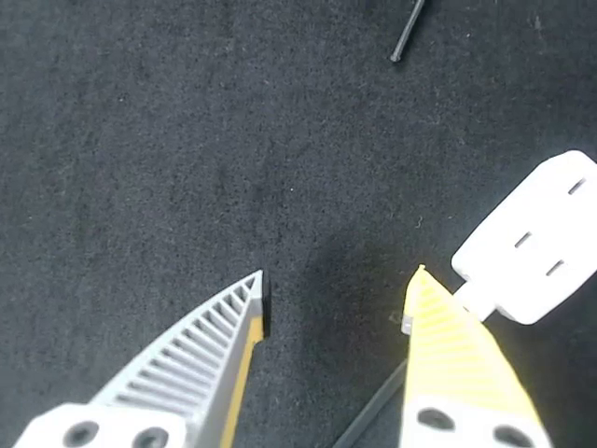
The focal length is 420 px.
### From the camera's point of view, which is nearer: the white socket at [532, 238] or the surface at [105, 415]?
the surface at [105, 415]

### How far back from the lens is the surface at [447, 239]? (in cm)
14.8 cm

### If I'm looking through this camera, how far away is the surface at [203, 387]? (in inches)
3.4 in

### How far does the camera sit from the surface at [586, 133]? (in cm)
14.7 cm

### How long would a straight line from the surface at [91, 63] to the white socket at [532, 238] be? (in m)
0.169 m

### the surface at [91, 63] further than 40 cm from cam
no

